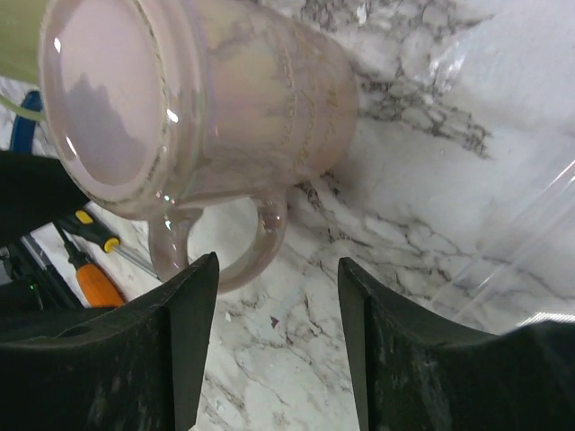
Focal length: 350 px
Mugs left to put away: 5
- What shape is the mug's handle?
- A curved loop
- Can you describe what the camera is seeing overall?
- A pale pinkish mug lies on its side on a white and grey marbled surface, with the dark fingers of a gripper reaching in from the bottom. Clear plastic-looking items are on the right. On the left are some screwdriver-like tools, including one with an orange and black handle, along with dark and blue objects.
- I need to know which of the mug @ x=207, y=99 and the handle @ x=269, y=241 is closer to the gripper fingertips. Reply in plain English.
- Closer one's the handle.
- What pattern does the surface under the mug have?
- Grey marble-like veining on white
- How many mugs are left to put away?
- There are 5 mugs left to put away.
